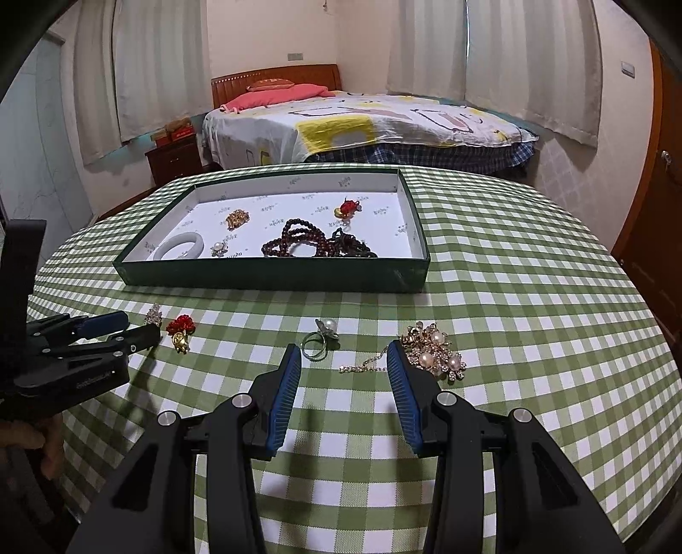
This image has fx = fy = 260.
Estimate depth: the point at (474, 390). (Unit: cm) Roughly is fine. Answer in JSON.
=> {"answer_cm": 14}
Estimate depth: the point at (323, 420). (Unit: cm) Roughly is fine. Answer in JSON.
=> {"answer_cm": 14}
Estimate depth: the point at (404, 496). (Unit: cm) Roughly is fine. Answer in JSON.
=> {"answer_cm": 10}
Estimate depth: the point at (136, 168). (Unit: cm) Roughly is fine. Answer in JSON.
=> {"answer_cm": 169}
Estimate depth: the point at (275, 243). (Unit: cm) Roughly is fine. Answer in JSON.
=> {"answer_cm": 26}
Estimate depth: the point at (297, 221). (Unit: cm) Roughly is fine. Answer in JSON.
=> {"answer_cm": 26}
